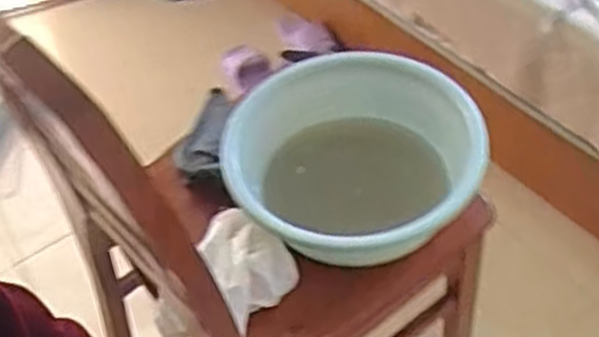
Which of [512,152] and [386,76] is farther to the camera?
[512,152]

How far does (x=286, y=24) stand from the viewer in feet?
6.577

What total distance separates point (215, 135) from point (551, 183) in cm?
62.5

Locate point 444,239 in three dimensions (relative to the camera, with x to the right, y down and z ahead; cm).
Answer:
(18.3, 9.0, 100.2)

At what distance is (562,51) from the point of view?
4.277ft

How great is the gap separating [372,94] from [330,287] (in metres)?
0.294

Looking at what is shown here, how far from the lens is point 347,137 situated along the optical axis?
1137mm

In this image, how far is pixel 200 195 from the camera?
3.820 feet

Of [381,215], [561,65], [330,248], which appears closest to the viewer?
[330,248]

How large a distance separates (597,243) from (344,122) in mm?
582

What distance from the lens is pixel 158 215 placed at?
677 millimetres

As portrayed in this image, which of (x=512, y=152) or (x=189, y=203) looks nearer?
(x=189, y=203)

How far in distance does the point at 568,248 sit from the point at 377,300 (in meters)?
0.579

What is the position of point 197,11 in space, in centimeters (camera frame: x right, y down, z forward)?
(-28.1, -43.2, 222.4)

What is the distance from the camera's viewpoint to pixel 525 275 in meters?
1.425

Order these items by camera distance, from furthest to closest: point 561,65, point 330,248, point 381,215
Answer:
point 561,65 > point 381,215 > point 330,248

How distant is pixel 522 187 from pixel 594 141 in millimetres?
168

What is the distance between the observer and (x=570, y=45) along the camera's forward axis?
1.282 m

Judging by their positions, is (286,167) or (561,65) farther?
(561,65)

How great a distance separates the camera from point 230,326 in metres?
0.781

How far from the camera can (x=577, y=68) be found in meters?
1.295

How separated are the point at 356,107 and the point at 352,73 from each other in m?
0.056

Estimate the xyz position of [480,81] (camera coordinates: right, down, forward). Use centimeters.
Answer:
(33.7, -16.2, 147.0)
